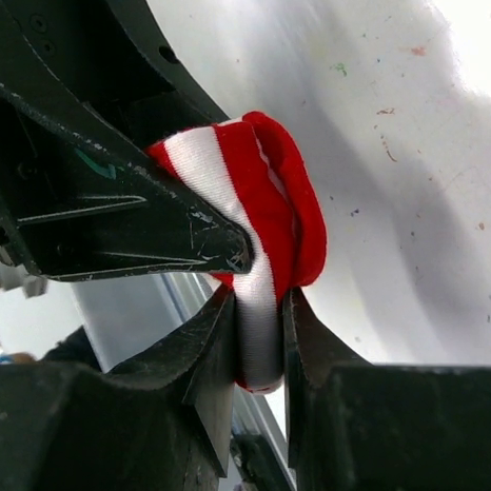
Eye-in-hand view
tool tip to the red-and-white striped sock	5 centimeters.
